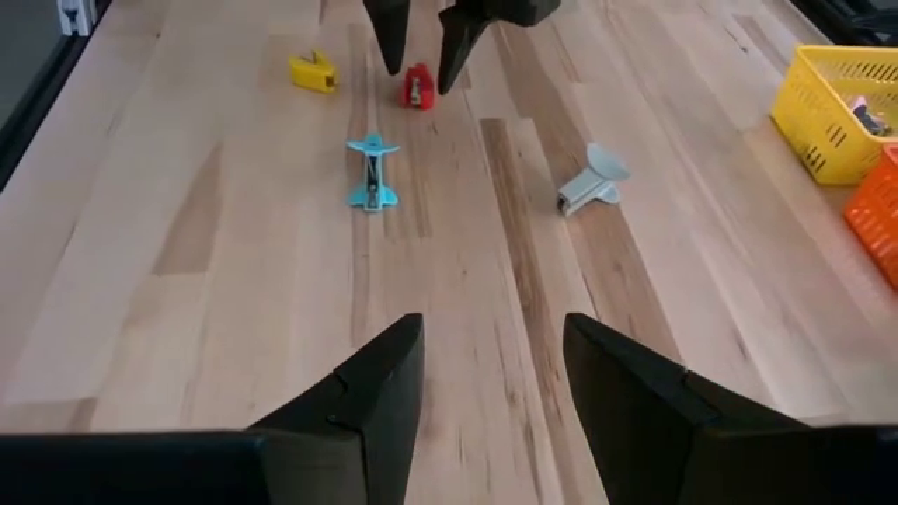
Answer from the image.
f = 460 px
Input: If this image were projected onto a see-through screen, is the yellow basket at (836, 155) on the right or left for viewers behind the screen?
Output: left
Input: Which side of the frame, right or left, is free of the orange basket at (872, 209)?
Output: left
